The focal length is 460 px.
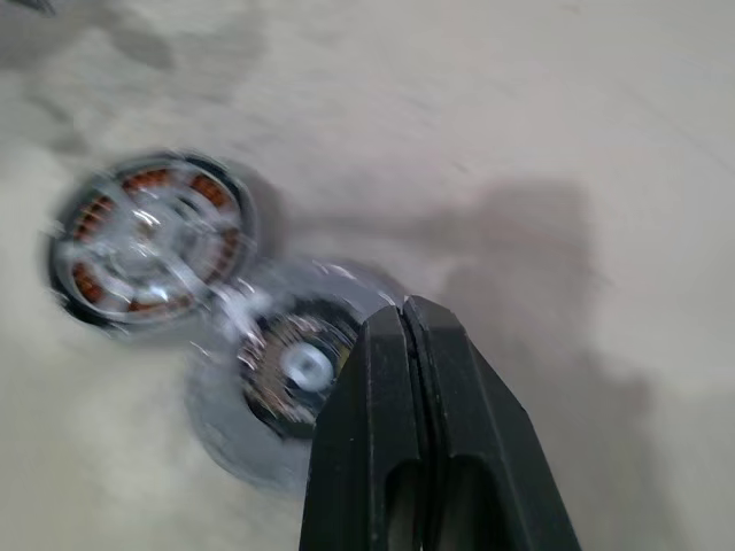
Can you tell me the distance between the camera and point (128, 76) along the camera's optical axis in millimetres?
290

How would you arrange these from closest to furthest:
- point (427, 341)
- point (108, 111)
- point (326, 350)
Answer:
point (427, 341), point (326, 350), point (108, 111)

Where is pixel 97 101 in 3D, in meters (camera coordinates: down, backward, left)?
(-0.108, -0.283, 0.166)

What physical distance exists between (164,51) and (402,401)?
316 mm

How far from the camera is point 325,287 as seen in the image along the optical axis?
0.195 meters

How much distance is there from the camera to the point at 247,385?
18.5 centimetres

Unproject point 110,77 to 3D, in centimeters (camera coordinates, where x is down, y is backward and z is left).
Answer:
(-12.7, -29.0, 16.1)

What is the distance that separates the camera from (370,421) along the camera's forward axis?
0.063m

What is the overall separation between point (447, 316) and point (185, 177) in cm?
18.1

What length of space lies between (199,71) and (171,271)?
0.502 ft

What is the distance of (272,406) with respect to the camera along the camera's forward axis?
180 millimetres

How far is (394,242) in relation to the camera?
0.235 metres

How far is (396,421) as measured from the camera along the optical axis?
0.063 m

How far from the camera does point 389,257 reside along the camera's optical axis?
231 mm

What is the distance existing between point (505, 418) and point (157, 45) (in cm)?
33.1

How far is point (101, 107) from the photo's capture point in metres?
0.281

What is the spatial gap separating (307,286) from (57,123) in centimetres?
20.7

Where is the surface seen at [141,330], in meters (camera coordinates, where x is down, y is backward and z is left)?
(0.025, -0.198, 0.096)

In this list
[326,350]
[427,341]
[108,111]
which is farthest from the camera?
[108,111]

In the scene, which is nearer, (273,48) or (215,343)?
(215,343)

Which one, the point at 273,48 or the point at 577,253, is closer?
the point at 577,253

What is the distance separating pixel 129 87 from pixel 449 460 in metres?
0.311

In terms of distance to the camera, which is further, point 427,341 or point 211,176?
point 211,176
